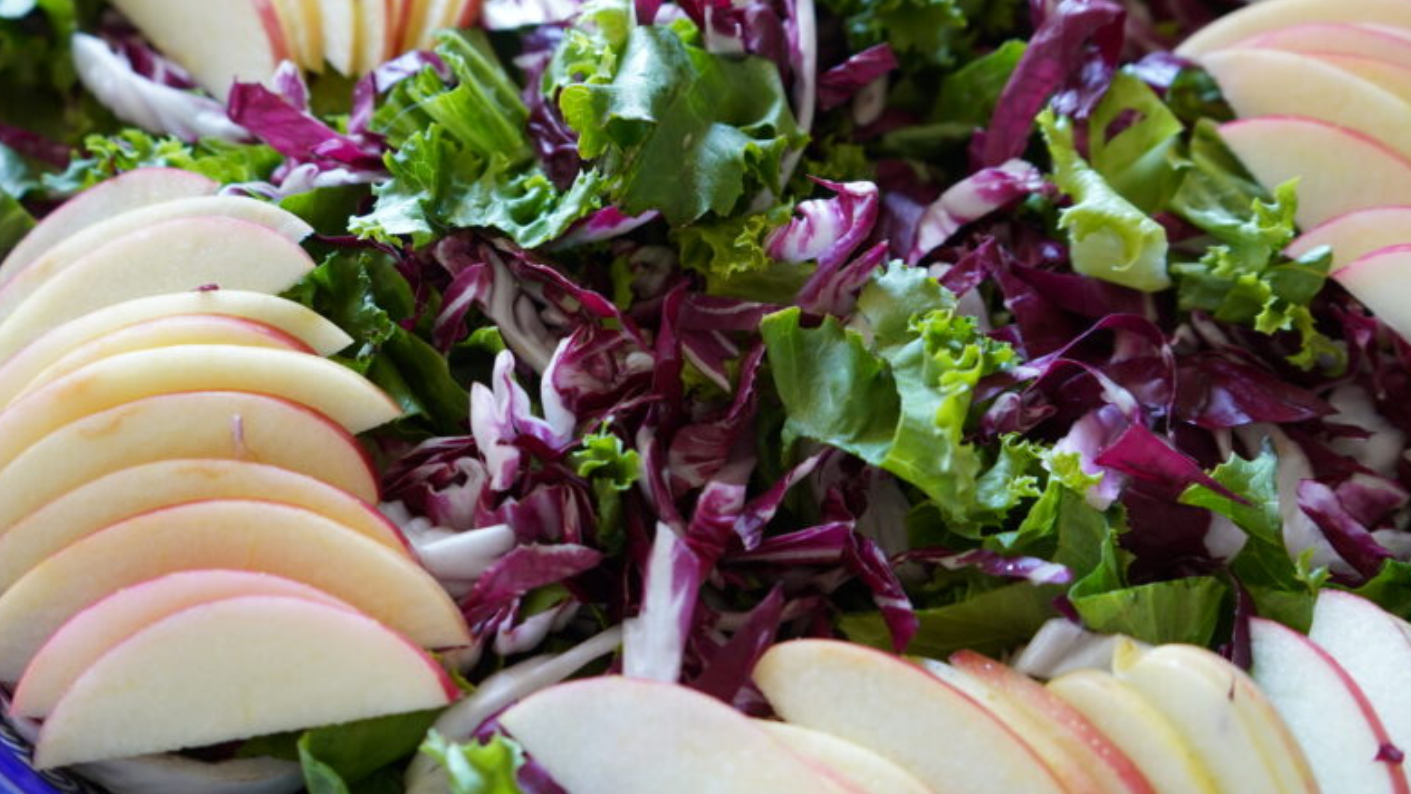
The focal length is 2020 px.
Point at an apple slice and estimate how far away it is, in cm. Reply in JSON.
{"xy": [212, 546], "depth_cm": 33.5}
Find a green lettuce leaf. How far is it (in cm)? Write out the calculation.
Position in the image: (468, 156)
Edge pixels: (397, 87), (549, 238)
Span in pixels = √((549 - 397)² + (238 - 87)²) = 214 px
Physical span ≈ 3.9 cm
Distance = focal length · physical span / span in pixels = 2020 · 3.9 / 214 = 36.8 cm
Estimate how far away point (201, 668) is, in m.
0.324
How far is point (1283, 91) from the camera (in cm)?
40.7
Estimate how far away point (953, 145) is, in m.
0.416
